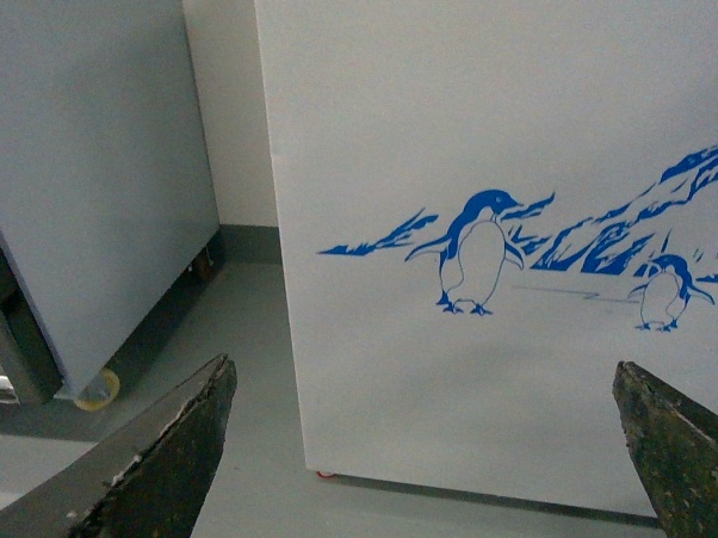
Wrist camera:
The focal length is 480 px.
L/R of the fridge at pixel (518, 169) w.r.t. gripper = right
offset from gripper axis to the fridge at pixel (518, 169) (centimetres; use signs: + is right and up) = [9.7, -4.4]
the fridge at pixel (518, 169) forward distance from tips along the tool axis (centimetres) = 28.0
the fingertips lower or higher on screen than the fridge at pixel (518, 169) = lower
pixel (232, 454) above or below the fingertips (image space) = below
